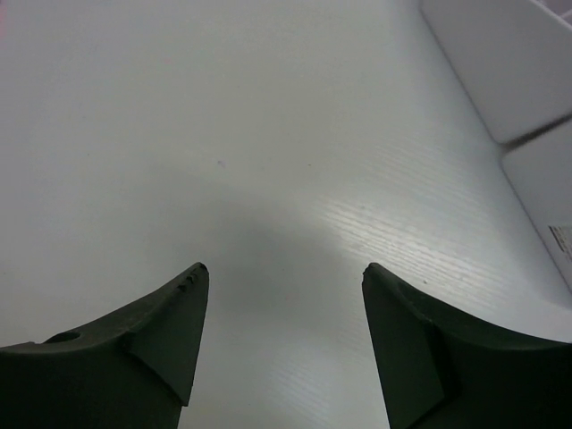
Input: Taking 60 cm as the threshold, is the spot at (412, 62) beyond it from the camera?
Output: No.
Input: Out of the spot at (138, 392) and the spot at (463, 168), which one is the farther away? Use a full sentence.
Output: From the camera's viewpoint, the farther of the spot at (138, 392) and the spot at (463, 168) is the spot at (463, 168).
Input: Estimate how far the spot at (469, 135) lies from the spot at (366, 166) in the physical scene. Use a full sentence.
Output: The distance of the spot at (366, 166) from the spot at (469, 135) is about 8.9 cm.
Input: For this image, determine the depth of the spot at (366, 166). Use a full sentence.
Output: The estimated depth of the spot at (366, 166) from the camera is 29.7 cm.
Input: Tell me how far it is between the spot at (463, 168) and the spot at (412, 62). Use a full sentence.
Output: Taking depth into account, the spot at (463, 168) and the spot at (412, 62) are 10.0 cm apart.
